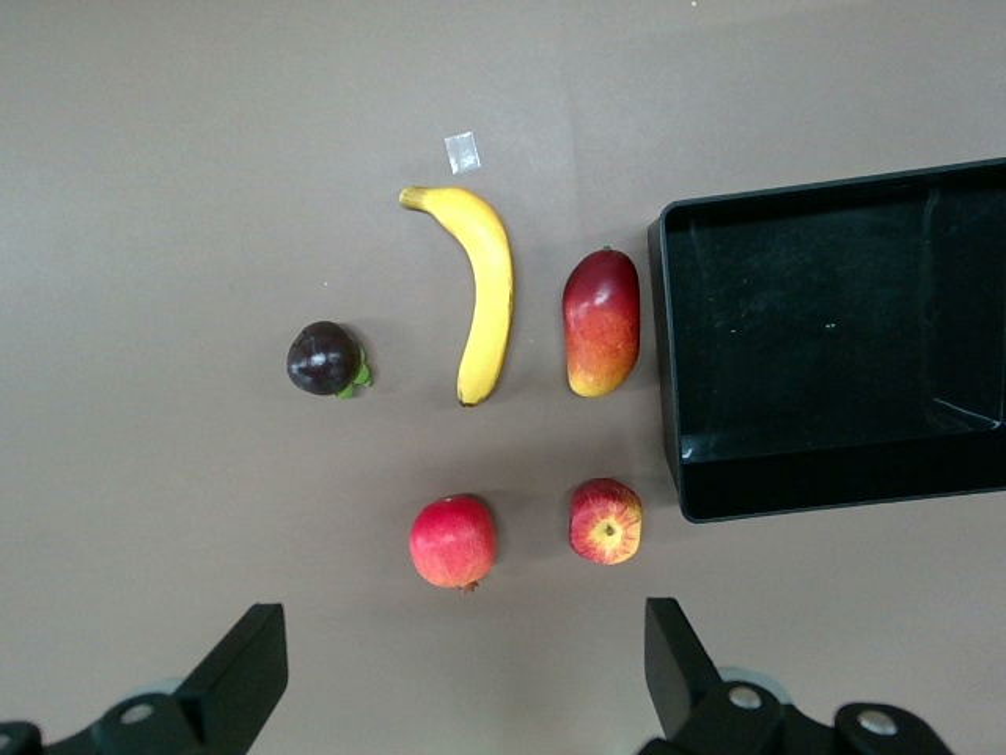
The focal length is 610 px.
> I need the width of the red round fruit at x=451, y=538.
7.5 cm
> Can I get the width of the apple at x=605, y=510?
5.8 cm
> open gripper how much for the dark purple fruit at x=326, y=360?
6.0 cm
